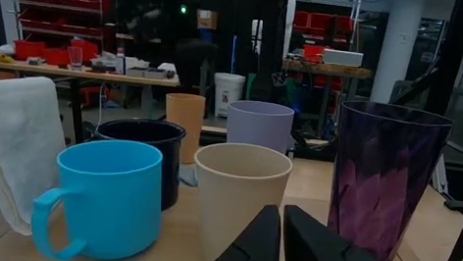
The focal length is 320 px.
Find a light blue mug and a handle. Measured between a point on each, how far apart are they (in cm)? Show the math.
Light blue mug: at (108, 192), depth ≈ 25.5 cm
Handle: at (49, 198), depth ≈ 23.1 cm
Offset in the image plane ≈ 3.3 cm
Depth offset = 25.5 - 23.1 = 2.4 cm
Total distance = sqrt(offset in the image plane^2 + depth offset^2) = sqrt(3.3^2 + 2.4^2) = 4.1 cm
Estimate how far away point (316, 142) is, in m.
0.893
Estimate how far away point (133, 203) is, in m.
0.271
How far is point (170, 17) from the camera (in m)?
0.502
